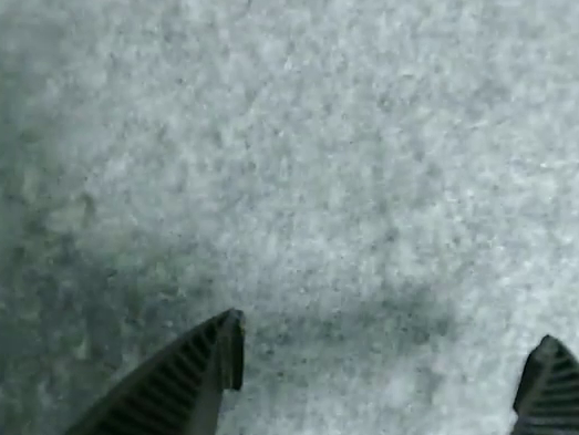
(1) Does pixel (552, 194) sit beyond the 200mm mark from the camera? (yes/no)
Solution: no
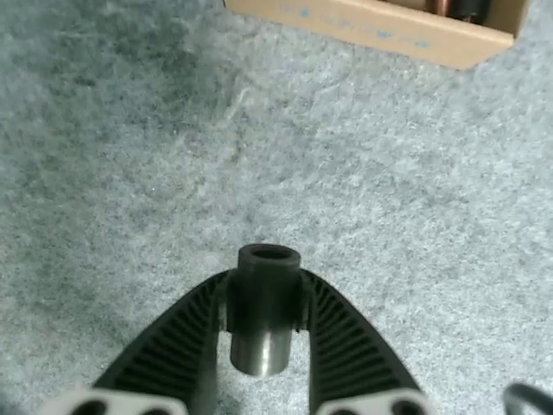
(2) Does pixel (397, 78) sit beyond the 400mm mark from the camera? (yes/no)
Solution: no
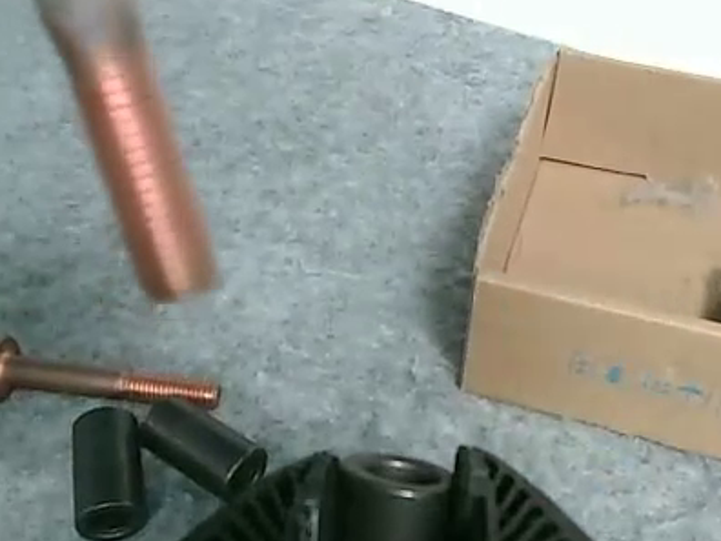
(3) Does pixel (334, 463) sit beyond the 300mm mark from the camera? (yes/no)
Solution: no
